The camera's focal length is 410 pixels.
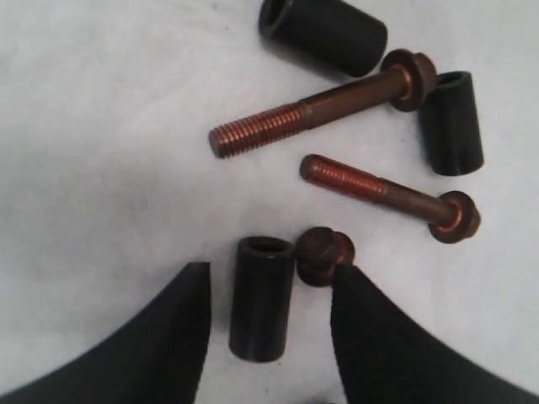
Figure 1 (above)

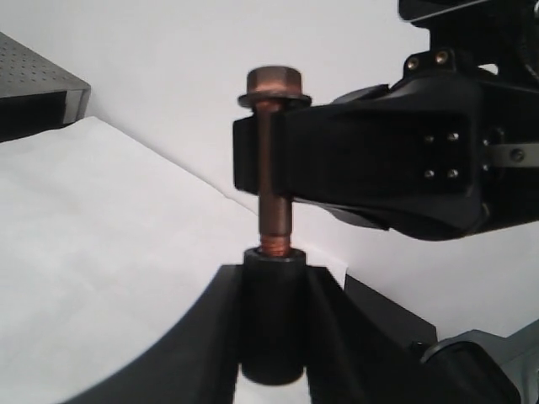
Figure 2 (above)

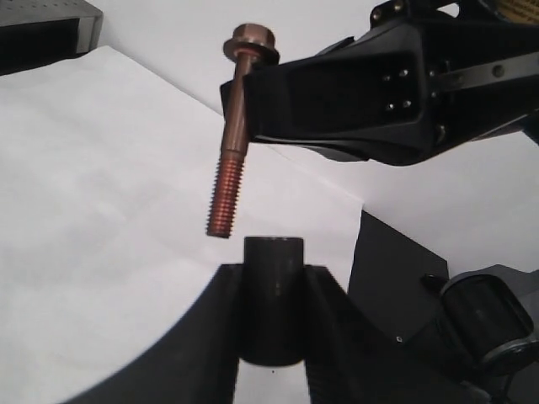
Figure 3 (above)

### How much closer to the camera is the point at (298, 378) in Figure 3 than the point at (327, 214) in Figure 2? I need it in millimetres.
294 mm

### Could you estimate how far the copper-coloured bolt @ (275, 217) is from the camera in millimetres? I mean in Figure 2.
110 mm

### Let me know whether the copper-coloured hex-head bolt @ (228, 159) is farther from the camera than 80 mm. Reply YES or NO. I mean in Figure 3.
YES

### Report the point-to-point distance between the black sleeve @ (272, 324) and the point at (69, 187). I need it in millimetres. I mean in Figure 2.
576 mm

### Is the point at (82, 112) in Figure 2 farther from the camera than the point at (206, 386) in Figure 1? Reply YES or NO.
YES

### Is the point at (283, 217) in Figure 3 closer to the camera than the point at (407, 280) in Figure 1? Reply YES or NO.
NO

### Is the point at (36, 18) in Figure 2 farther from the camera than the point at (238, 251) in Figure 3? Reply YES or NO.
YES

